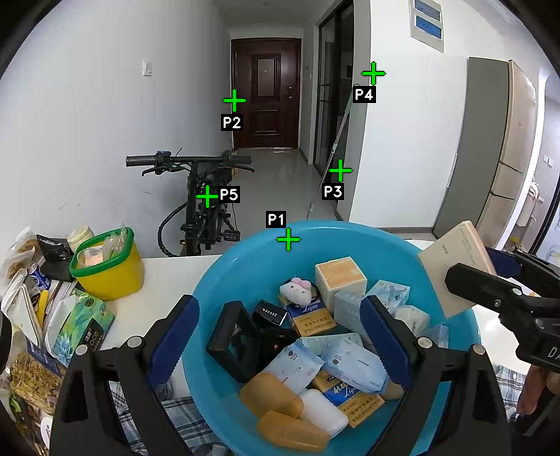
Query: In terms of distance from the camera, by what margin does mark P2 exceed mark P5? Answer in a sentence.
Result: Along the optical axis, mark P2 is offset behind mark P5 by 78.7 inches.
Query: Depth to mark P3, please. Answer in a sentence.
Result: Along the camera's viewing axis, mark P3 is 84.0 inches out.
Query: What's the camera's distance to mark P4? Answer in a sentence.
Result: The camera sees mark P4 at a depth of 38.2 inches.
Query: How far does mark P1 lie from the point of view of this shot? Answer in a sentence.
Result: The picture puts mark P1 at a depth of 12.6 inches.
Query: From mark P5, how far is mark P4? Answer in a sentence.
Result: Taking depth into account, mark P5 and mark P4 are 51.5 inches apart.
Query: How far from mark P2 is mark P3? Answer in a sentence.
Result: The distance of mark P3 from mark P2 is about 97.4 inches.
